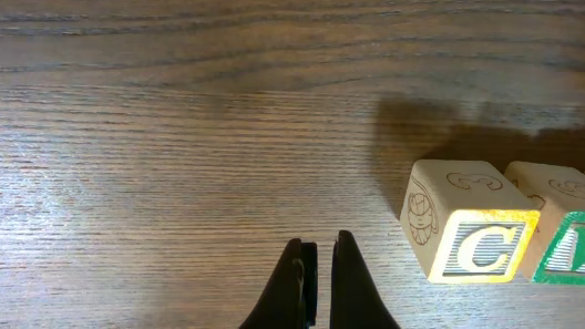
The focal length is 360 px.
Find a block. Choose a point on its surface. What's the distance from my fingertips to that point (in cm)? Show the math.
Where the fingertips would meet: at (307, 258), depth ≈ 9.5 cm
Block: at (469, 217), depth ≈ 10.8 cm
Ahead = object depth − fingertip depth = 10.8 − 9.5 = 1.3 cm
Right of the fingertips ≈ 4.9 cm
Down from the fingertips ≈ -0.7 cm
Distance = √(ahead² + right² + down²) = √(1.3² + 4.9² + (-0.7)²) = 5.1 cm
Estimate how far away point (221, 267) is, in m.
0.145
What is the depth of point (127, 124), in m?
0.116
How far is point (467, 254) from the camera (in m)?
0.115
